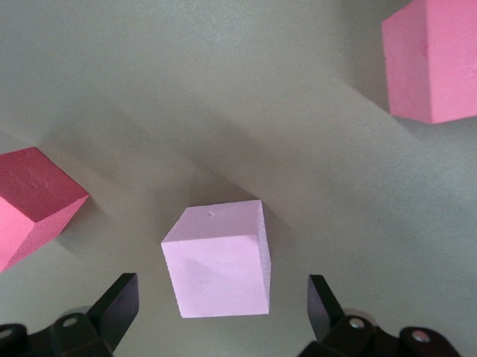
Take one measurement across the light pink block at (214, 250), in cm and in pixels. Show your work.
Real span ≈ 8.1 cm
Edges: (210, 205), (222, 316)
Apparent span = √((222 − 210)² + (316 − 205)²) = 112 px
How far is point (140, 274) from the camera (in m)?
0.272
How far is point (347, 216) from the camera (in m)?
0.226
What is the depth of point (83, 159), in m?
0.242
